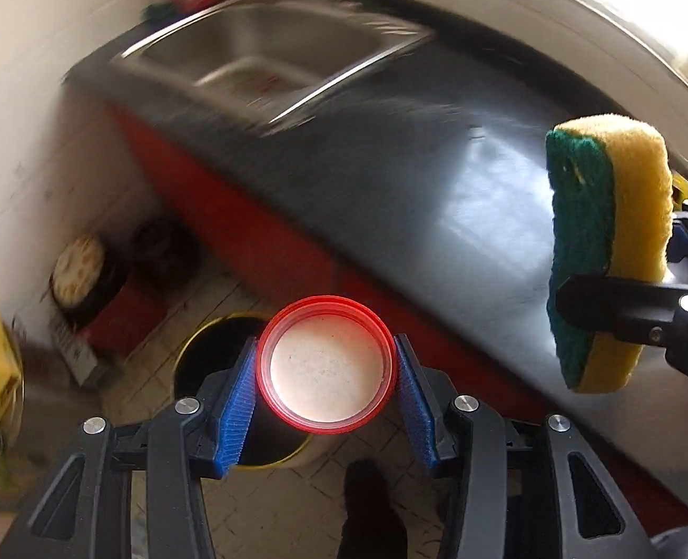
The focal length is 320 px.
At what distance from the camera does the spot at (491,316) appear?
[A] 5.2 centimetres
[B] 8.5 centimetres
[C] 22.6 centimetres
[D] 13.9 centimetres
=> [C] 22.6 centimetres
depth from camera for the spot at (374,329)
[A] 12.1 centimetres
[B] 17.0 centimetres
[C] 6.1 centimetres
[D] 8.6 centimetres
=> [A] 12.1 centimetres
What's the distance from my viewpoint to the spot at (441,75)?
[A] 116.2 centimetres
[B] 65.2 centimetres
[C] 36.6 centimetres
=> [C] 36.6 centimetres
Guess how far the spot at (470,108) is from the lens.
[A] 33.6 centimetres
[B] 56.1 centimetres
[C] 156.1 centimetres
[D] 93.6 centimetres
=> [A] 33.6 centimetres
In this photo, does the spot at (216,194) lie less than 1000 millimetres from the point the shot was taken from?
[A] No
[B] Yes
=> [B] Yes
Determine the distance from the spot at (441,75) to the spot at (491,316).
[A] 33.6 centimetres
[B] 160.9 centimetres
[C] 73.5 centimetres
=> [A] 33.6 centimetres
